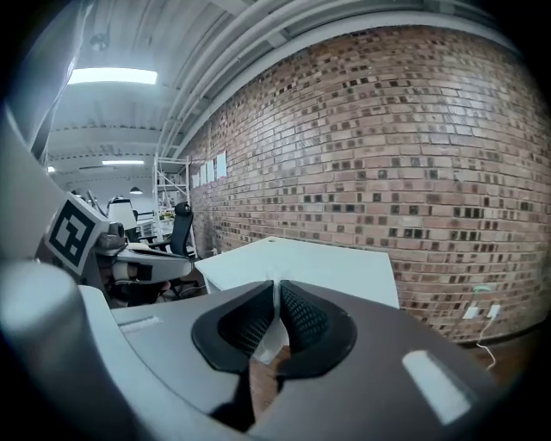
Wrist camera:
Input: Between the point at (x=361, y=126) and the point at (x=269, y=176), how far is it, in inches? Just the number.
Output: 27.7
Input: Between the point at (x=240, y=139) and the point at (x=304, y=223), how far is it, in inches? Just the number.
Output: 40.7
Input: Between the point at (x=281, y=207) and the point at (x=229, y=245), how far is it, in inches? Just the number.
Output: 35.4
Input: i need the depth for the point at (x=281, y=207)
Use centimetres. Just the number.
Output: 96.0
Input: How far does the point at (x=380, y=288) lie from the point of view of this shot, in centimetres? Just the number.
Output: 31.9
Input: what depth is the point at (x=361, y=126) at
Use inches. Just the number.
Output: 22.0
